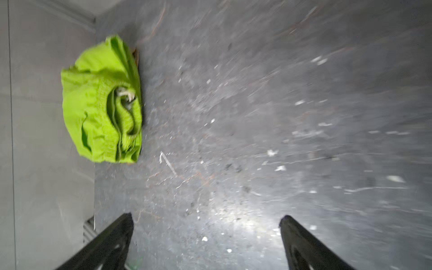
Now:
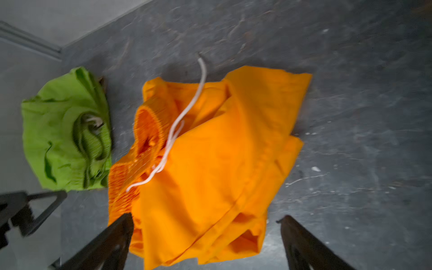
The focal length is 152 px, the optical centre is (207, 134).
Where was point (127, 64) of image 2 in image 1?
[162, 34]
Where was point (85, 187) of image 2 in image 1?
[117, 160]
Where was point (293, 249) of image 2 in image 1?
on the gripper
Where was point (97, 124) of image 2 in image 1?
[129, 99]
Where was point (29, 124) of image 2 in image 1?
[67, 93]
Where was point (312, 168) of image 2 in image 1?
[391, 178]
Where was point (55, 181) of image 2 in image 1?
[90, 151]
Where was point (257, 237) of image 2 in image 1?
hidden
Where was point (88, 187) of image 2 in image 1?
[120, 160]
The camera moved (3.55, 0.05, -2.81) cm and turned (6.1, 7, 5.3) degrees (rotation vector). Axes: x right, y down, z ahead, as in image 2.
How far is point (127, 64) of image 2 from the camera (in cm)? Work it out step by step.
Match in image 1: (162, 34)
Lens distortion: small, but non-square pixels can throw off triangulation
Depth by eye ≈ 37.4 cm
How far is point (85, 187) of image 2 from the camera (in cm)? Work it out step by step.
Match in image 1: (117, 160)
Lens distortion: small
Corrected for the turn = (117, 160) rotated by (-6.1, -7, -5.3) degrees = (91, 190)
Disparity in x = 91 - 85 = 6 px, too small to triangulate
Depth by eye ≈ 35.9 cm
